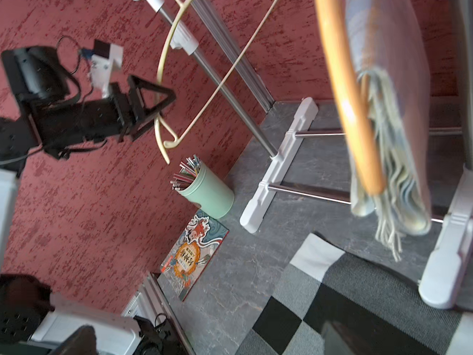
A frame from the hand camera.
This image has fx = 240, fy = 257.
**What does the colourful booklet measure lengthwise?**
Around 0.230 metres long.

**Find the distance between the colourful booklet and the camera.**
0.755 metres, roughly.

